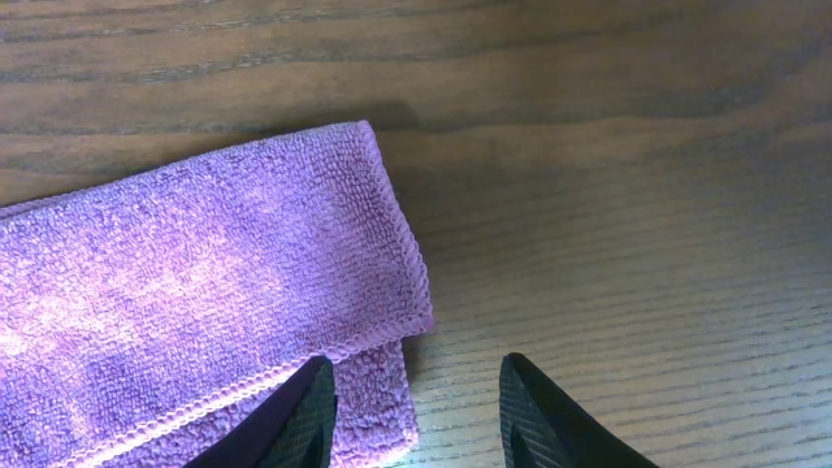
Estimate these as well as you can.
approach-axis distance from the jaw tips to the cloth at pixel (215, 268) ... 41 millimetres.
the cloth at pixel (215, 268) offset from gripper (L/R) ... Left by 61 millimetres.
